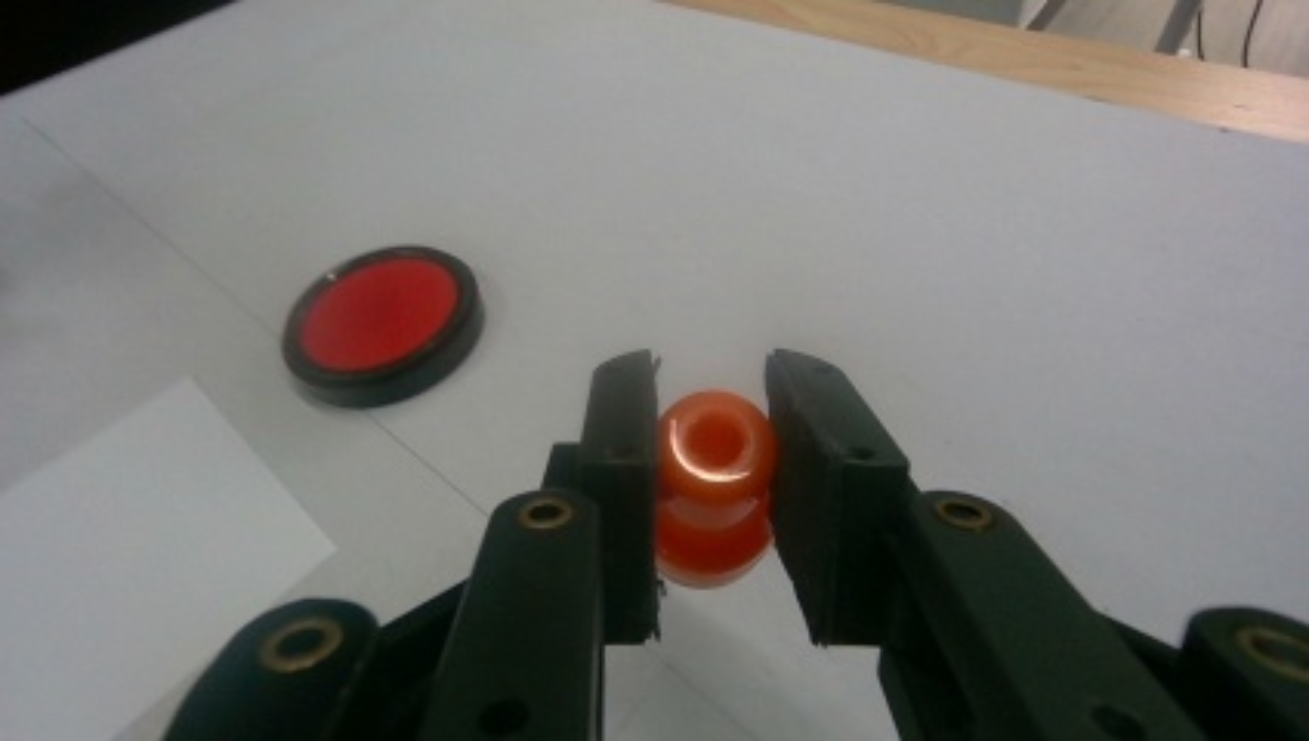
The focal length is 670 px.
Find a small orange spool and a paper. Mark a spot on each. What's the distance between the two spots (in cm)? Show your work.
Small orange spool: at (714, 433), depth ≈ 9.2 cm
Paper: at (162, 538), depth ≈ 19.8 cm
Difference across the image ≈ 16.0 cm
Depth difference = 19.8 − 9.2 = 10.6 cm
Total distance = √(difference across the image² + depth difference²) = √(16.0² + 10.6²) = 19.2 cm
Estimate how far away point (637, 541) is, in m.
0.075
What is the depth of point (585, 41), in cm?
38.7
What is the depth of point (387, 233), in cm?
28.6
